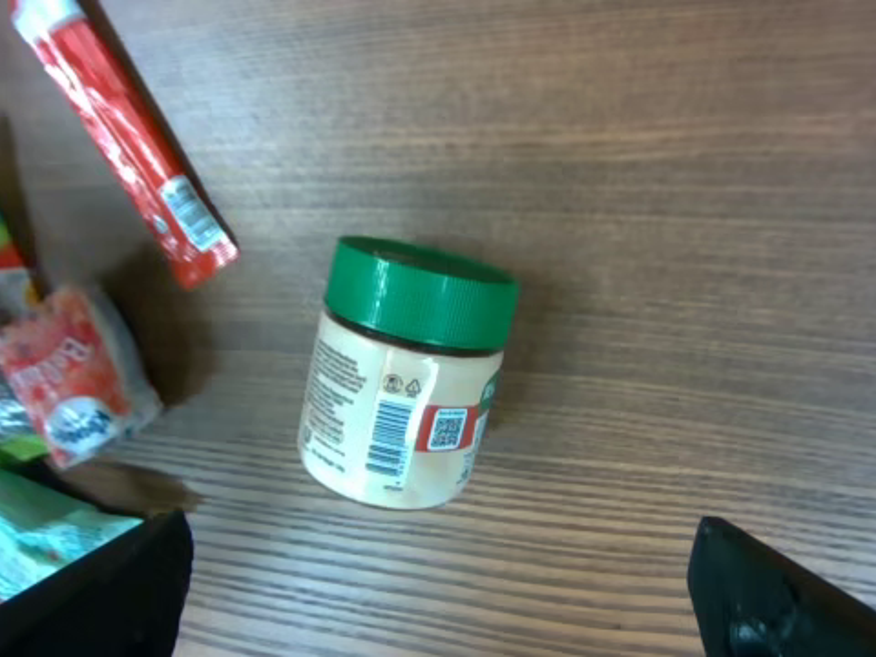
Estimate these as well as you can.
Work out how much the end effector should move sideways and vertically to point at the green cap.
left: 9 mm, then up: 6 mm
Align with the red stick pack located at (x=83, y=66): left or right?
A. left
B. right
A.
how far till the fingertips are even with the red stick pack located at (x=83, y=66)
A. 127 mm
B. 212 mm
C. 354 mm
B.
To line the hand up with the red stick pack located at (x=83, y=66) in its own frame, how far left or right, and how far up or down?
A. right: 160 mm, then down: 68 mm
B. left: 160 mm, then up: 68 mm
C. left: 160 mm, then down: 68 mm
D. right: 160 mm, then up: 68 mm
B.
